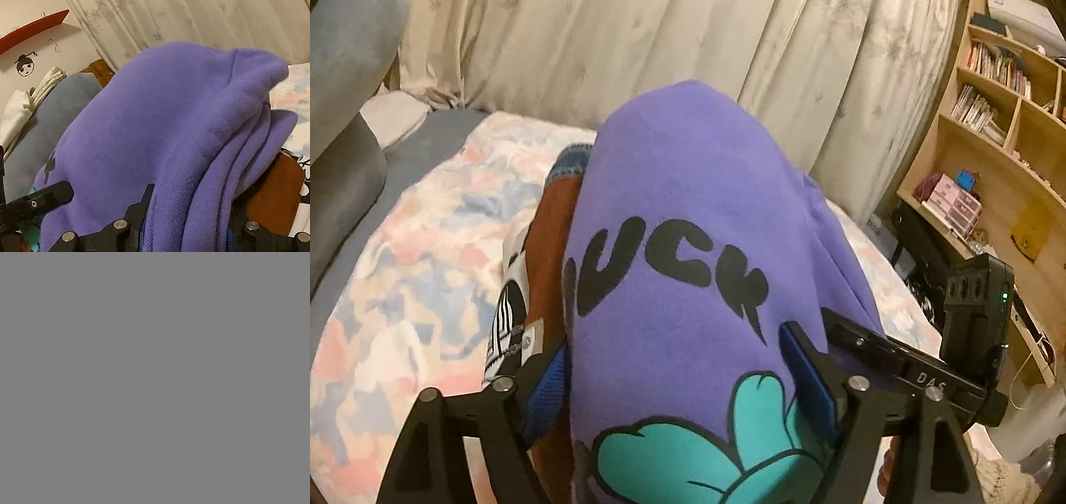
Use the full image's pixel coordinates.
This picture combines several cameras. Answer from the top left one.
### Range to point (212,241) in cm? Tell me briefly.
About 6.3 cm.

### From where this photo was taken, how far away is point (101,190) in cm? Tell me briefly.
Maybe 12.9 cm.

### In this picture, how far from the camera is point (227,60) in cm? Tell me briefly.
Approximately 13.1 cm.

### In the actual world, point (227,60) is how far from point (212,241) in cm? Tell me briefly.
Close to 13.0 cm.

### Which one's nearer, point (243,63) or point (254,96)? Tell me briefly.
Point (254,96) is closer to the camera.

